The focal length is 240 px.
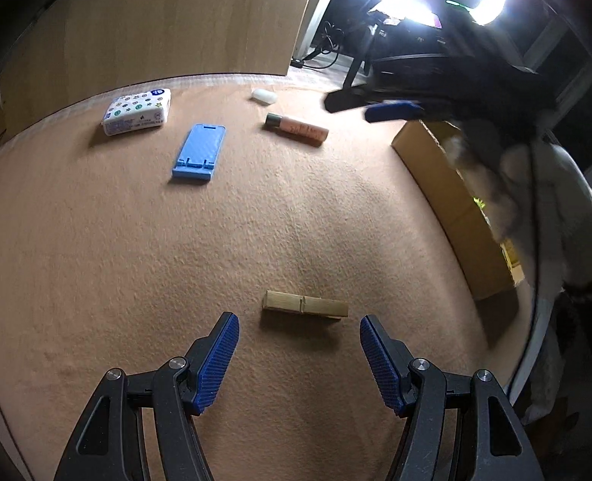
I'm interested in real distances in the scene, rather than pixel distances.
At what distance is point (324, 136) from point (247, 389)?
247mm

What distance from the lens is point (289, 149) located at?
23.0cm

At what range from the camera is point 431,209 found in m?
0.26

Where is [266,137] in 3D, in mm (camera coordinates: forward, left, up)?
(230, 32, 110)

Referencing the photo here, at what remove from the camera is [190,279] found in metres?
0.15

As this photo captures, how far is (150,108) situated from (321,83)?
11.75 inches

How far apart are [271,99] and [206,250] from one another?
0.22m

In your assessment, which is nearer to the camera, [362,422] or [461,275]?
[362,422]

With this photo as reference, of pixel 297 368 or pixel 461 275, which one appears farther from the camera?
pixel 461 275

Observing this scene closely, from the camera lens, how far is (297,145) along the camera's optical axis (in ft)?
0.78

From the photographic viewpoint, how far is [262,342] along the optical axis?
0.464ft

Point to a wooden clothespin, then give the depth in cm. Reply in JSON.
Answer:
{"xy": [305, 305], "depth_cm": 15.1}

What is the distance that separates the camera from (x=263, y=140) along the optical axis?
227mm

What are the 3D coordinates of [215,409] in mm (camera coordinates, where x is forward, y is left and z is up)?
(111, 51, -105)

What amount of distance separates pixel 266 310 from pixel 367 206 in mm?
141

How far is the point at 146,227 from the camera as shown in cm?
15.2

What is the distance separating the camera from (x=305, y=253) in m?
0.18

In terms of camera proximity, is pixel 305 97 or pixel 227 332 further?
pixel 305 97

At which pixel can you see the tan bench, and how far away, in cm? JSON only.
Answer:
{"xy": [146, 261], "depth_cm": 14.1}
